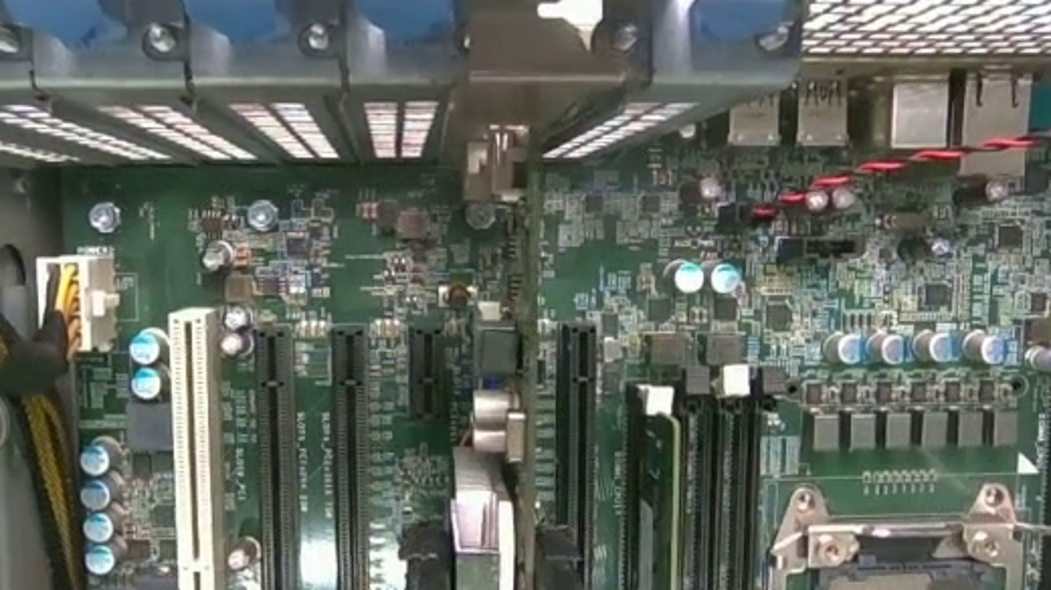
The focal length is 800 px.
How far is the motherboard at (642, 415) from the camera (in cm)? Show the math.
Real size ~ 27.4 cm
Endpoints: (78, 390), (1049, 434)
Size in pixels = sqrt((1049 - 78)**2 + (434 - 390)**2) = 972 px
Depth = focal length * real size / size in pixels = 800 * 27.4 / 972 = 22.6 cm
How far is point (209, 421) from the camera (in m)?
0.20
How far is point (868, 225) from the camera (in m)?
0.22
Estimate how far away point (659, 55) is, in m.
0.11
